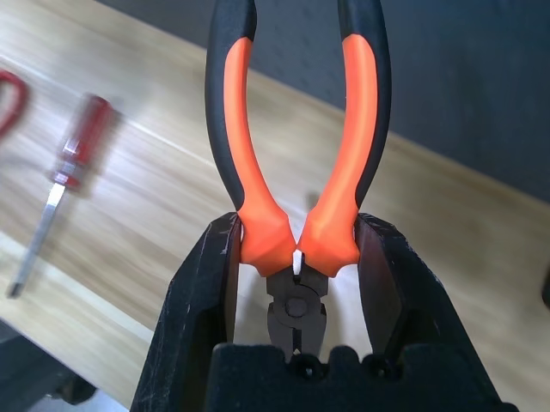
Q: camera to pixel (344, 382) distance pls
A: 58 mm
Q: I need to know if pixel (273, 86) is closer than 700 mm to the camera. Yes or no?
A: yes
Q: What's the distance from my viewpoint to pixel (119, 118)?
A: 323 mm
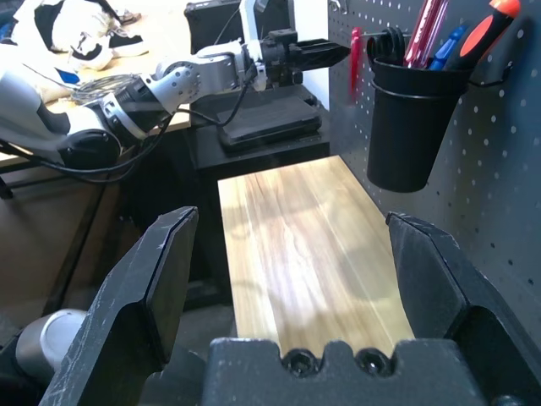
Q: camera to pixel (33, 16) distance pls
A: 1574 mm
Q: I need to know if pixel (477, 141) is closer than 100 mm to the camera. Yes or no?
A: no
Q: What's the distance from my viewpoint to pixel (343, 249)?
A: 554 mm
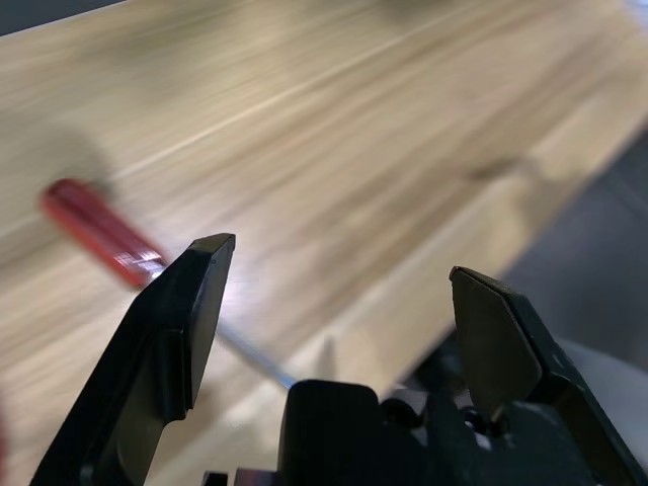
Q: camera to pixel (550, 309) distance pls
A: 1073 mm
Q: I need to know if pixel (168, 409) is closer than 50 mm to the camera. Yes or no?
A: no
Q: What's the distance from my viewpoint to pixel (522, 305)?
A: 95 mm
